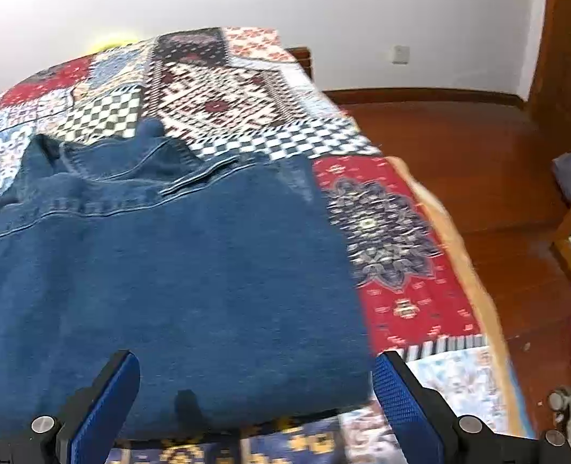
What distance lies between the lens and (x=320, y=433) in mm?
142

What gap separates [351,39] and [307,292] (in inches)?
57.50

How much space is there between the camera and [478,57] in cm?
137.5

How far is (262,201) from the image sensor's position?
9.52 inches

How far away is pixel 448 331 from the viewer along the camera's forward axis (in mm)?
184

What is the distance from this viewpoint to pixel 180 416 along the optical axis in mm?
136

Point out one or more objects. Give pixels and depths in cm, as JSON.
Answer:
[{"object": "folded denim garment", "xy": [135, 291], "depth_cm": 19.3}, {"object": "patchwork bedspread", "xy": [404, 291], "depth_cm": 20.1}]

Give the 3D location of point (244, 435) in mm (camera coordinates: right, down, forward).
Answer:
(-19, 103, 145)

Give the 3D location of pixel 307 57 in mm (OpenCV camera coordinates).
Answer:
(62, -430, 735)

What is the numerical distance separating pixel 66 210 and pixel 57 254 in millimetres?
46

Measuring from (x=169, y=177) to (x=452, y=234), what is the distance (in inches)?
10.25

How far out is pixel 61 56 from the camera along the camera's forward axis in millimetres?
1042

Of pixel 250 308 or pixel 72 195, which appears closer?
pixel 250 308

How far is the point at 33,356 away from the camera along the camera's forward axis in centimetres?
15.3

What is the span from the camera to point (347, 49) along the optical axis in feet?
4.359

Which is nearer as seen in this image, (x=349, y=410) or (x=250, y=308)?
(x=349, y=410)

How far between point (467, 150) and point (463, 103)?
0.493m

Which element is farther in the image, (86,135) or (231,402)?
(86,135)
